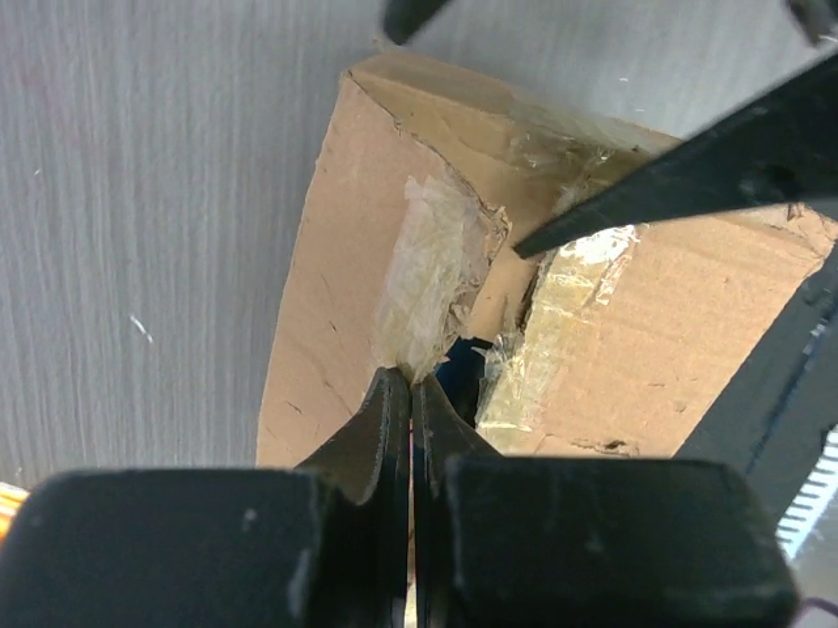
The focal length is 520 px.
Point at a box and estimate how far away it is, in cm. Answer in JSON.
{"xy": [443, 164], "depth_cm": 12.3}
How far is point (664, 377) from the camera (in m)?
0.189
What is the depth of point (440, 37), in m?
0.271
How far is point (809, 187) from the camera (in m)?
0.086
